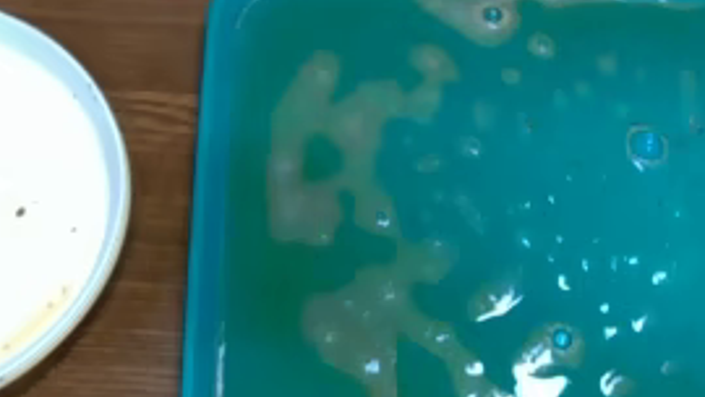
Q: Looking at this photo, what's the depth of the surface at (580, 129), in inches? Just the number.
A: 16.3
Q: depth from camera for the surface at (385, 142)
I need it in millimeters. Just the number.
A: 404
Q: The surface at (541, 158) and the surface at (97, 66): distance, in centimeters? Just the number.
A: 21.8
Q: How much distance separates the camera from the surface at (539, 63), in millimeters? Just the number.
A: 430
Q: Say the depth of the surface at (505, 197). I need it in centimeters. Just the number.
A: 39.5
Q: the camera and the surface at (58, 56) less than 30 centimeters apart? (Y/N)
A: N
